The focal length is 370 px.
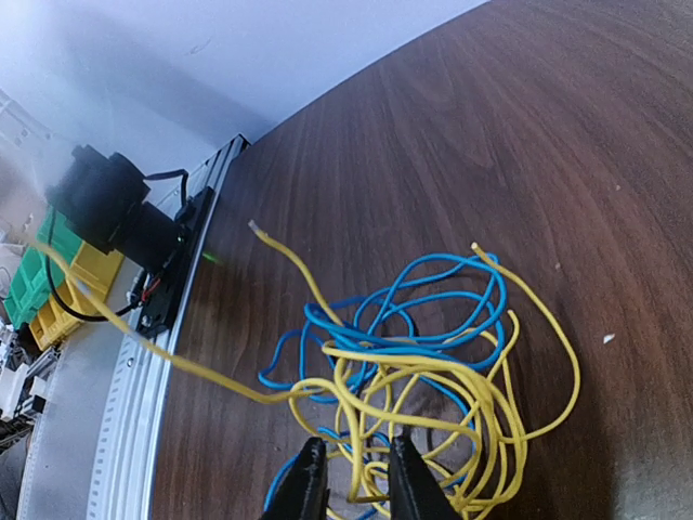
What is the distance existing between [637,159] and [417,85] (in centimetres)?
20.0

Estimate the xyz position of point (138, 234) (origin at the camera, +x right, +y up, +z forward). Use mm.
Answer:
(-213, 23, 324)

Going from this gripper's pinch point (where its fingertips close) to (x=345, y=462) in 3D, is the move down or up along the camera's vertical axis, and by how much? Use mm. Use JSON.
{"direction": "down", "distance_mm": 33}

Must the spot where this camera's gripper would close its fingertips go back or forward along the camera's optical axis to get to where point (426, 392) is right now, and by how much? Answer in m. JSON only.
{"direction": "forward", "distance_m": 0.048}

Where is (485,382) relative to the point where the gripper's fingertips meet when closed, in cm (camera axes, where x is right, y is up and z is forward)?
(4.0, 1.5, 1.4)

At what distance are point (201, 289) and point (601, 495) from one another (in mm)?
312

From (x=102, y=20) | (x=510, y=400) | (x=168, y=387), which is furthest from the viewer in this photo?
(x=102, y=20)

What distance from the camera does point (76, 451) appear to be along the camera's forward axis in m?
0.30

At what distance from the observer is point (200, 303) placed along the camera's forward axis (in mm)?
292

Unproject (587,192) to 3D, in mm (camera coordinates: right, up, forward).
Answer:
(108, 30, 143)

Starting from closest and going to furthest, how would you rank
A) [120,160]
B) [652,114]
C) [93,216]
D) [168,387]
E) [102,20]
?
[652,114]
[168,387]
[93,216]
[120,160]
[102,20]

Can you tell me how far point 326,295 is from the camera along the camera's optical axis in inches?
8.20

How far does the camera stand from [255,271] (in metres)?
0.27

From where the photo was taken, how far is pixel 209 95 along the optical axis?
45.6 centimetres

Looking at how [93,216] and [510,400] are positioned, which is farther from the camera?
[93,216]

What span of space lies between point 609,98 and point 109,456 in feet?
1.53

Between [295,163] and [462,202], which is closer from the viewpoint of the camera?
[462,202]

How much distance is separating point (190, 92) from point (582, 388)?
1.776 feet

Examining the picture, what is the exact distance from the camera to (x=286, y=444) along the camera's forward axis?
164 millimetres

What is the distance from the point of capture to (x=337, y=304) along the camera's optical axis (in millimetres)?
198

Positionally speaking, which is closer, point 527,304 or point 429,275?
point 527,304

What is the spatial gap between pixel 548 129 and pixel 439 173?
0.07 metres

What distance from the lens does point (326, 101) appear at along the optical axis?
15.01 inches

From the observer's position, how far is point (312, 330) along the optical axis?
7.76 inches

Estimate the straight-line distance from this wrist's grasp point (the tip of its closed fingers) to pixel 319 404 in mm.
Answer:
78

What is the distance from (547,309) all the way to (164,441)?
25.9 centimetres

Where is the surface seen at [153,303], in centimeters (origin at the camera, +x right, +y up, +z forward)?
(-20.2, -4.7, 33.5)
